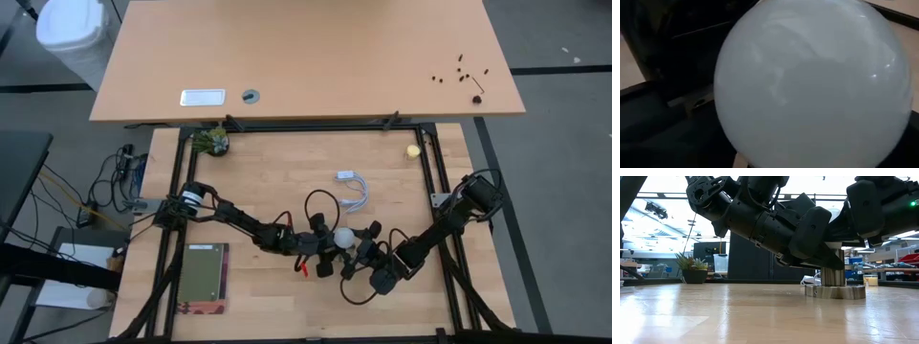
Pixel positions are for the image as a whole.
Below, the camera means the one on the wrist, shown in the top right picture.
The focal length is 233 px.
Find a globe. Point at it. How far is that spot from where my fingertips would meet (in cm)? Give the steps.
Where the fingertips would meet: at (801, 94), depth ~ 10.9 cm
Globe: at (813, 86), depth ~ 5.9 cm
Ahead = object depth - fingertip depth = 5.9 - 10.9 = -5.0 cm
Right of the fingertips ~ -0.2 cm
Down from the fingertips ~ -1.1 cm
Distance = sqrt(ahead**2 + right**2 + down**2) = sqrt((-5.0)**2 + (-0.2)**2 + (-1.1)**2) = 5.1 cm
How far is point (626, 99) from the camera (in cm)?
9.9
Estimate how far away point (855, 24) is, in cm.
6.5
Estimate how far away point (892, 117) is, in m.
0.062
